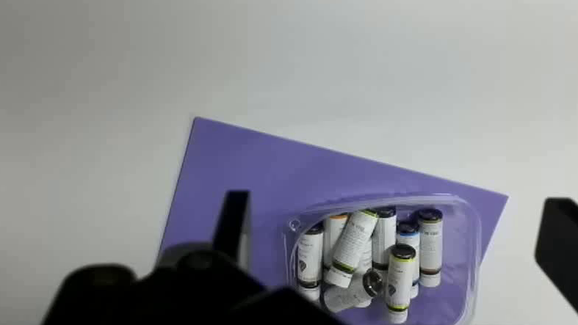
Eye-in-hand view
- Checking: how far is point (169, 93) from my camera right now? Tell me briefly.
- Along the camera's viewing axis, point (169, 93) is 46.6 centimetres out.
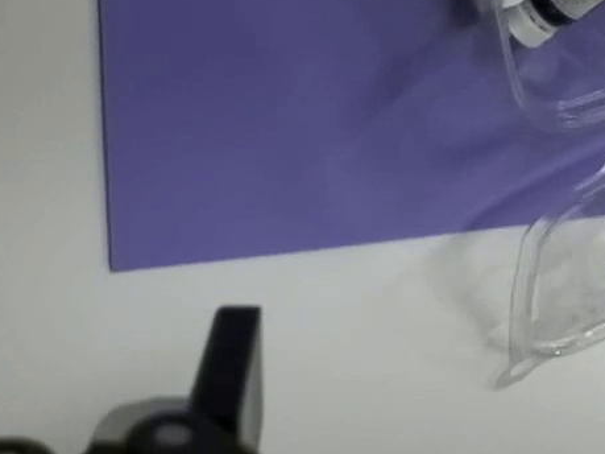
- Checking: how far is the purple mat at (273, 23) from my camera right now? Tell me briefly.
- Along the camera's viewing axis, the purple mat at (273, 23) is 36.3 centimetres out.
